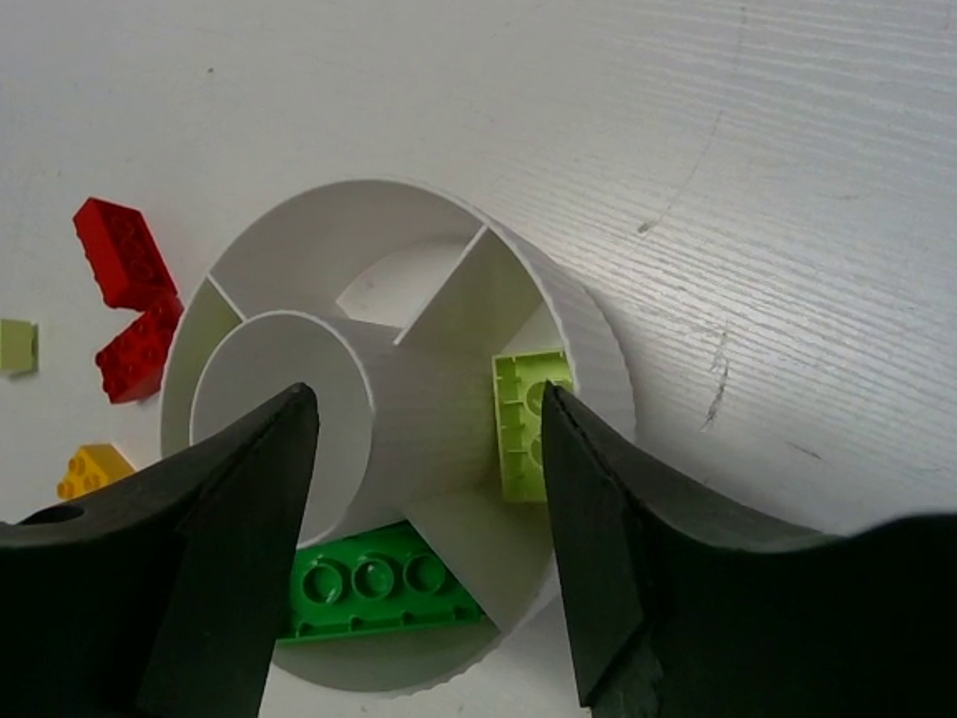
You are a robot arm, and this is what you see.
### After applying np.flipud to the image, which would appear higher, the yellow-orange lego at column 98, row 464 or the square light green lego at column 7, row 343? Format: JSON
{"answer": "the yellow-orange lego"}

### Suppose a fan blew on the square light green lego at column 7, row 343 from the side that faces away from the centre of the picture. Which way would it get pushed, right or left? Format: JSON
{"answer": "right"}

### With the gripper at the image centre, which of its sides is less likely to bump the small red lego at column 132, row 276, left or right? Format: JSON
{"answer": "right"}

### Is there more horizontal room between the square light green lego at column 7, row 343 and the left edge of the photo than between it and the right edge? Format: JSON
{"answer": "no"}

